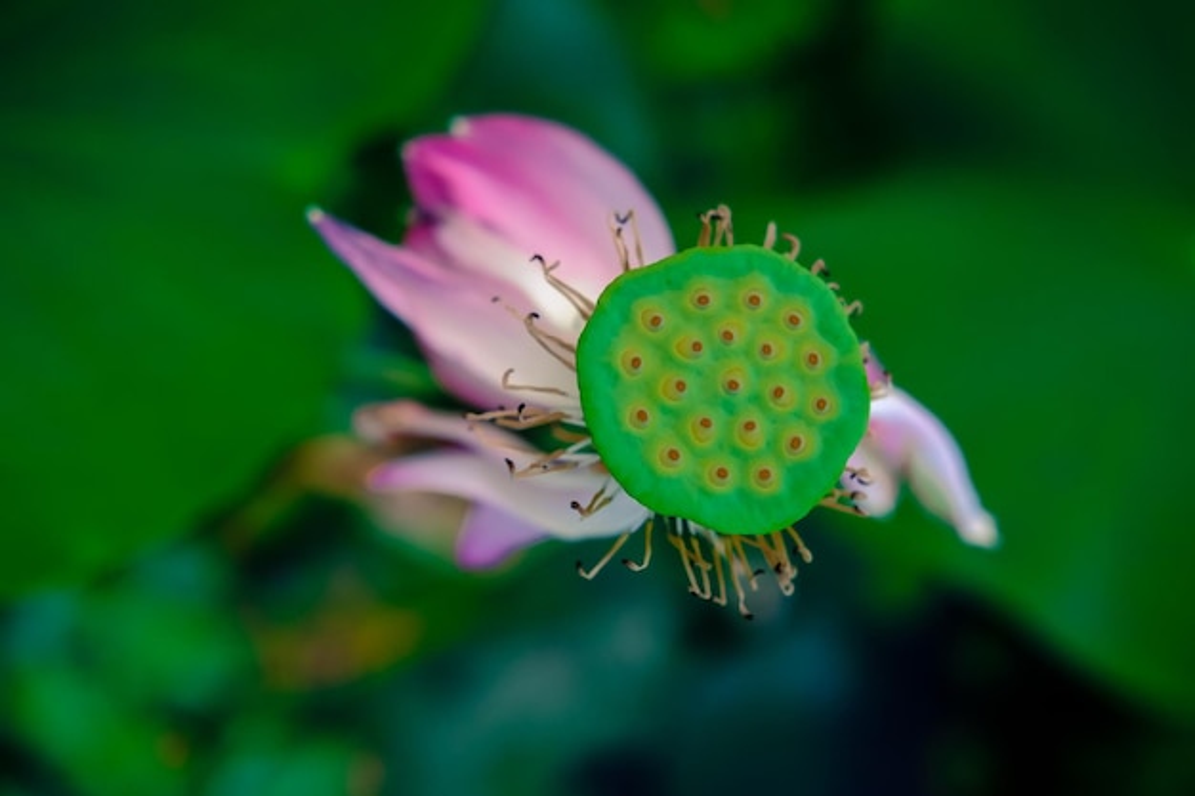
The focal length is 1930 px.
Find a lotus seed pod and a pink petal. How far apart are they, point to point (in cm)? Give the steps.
Lotus seed pod: at (722, 386), depth ≈ 31.1 cm
Pink petal: at (489, 481), depth ≈ 33.4 cm
Offset in the image plane ≈ 4.2 cm
Depth offset = 33.4 − 31.1 = 2.3 cm
Total distance = √(offset in the image plane² + depth offset²) = √(4.2² + 2.3²) = 4.8 cm
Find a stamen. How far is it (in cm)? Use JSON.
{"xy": [518, 417], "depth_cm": 33.3}
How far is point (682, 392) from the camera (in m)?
0.309
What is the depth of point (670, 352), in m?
0.308
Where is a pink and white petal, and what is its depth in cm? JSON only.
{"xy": [514, 493], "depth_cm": 33.4}
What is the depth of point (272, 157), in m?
0.427
